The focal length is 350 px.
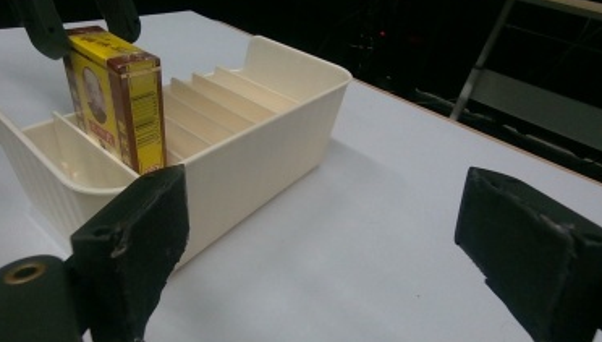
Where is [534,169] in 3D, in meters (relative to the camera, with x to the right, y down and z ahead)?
(0.277, -0.002, 0.425)

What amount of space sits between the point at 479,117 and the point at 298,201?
6.288 ft

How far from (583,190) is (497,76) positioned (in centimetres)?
145.7

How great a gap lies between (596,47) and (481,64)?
40.2 centimetres

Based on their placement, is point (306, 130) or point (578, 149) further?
point (578, 149)

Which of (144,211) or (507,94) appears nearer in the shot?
(144,211)

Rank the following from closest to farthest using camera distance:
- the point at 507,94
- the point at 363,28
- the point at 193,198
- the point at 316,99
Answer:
the point at 193,198 → the point at 316,99 → the point at 507,94 → the point at 363,28

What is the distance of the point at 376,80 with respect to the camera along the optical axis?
212.2 centimetres

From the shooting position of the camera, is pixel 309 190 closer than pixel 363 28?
Yes

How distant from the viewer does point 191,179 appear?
0.179m

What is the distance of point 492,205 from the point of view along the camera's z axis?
0.085m

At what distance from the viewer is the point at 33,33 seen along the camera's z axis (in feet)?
0.570

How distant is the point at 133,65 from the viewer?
173 mm

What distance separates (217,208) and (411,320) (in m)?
0.146

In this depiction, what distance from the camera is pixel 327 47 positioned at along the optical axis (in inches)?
74.01

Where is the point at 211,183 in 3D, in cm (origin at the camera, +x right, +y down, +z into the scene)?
(-5.1, 0.7, 19.8)

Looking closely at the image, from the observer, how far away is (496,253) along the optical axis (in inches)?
3.32

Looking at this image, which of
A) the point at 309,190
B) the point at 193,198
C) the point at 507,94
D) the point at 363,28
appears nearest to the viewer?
the point at 193,198

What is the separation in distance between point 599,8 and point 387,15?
1.133m

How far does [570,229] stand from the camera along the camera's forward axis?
66 mm

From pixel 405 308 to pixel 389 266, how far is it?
0.113 feet

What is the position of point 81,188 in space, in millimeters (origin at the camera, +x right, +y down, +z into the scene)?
(-92, 7, 143)

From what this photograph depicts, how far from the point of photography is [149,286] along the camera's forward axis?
0.234ft
